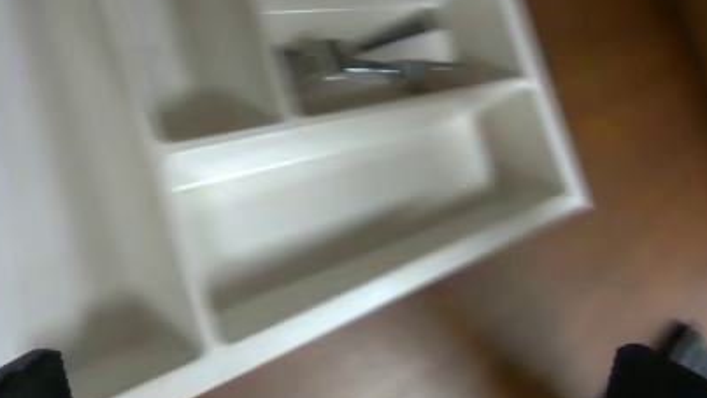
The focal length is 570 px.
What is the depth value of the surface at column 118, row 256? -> 291 millimeters
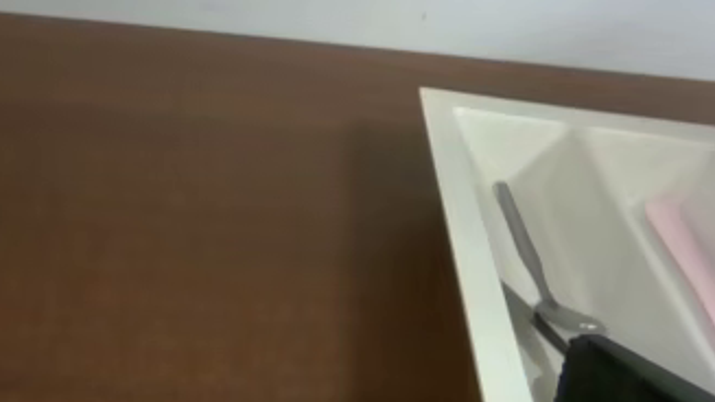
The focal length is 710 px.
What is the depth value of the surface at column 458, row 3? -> 610 millimeters
